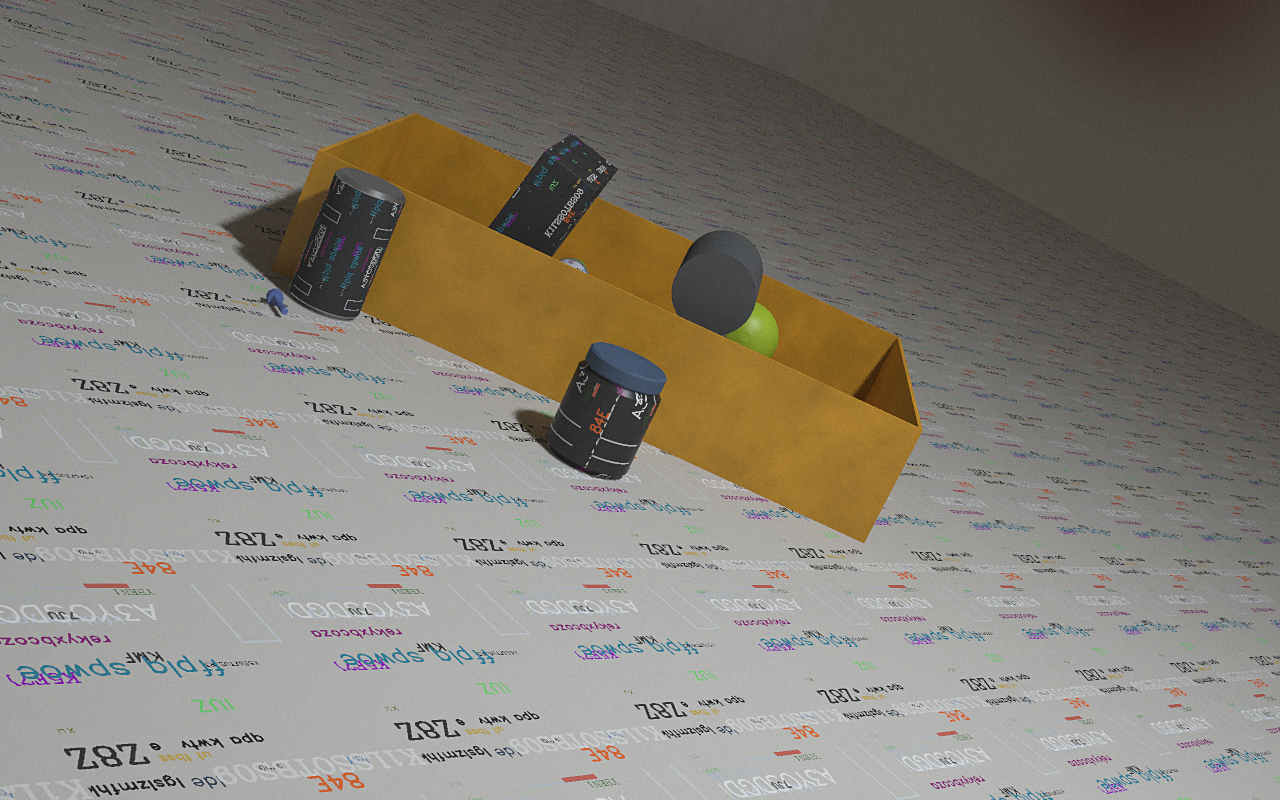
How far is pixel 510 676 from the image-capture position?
1.046 metres

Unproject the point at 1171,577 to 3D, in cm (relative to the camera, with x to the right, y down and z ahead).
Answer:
(61.0, 20.4, 200.2)

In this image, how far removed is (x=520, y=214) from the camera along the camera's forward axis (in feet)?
5.291

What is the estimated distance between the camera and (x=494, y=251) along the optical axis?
157.2cm

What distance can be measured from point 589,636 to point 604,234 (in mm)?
880

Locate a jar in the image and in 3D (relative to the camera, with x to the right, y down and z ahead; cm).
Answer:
(606,411), at (-2.7, 0.9, 143.0)

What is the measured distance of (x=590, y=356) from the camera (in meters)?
1.442

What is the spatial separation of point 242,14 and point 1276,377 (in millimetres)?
2915

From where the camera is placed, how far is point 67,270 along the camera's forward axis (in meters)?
1.362

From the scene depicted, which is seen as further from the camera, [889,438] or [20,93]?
[20,93]

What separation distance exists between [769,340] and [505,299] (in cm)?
28.3

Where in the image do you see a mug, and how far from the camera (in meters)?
(718, 282), 1.599 meters

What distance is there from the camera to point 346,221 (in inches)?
59.39

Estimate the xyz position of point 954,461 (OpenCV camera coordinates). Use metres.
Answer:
(0.373, 0.073, 2.068)

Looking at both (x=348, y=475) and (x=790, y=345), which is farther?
(x=790, y=345)

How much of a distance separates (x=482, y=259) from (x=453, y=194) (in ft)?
1.345

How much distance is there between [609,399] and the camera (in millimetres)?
1427

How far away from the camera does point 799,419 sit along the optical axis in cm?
158.4
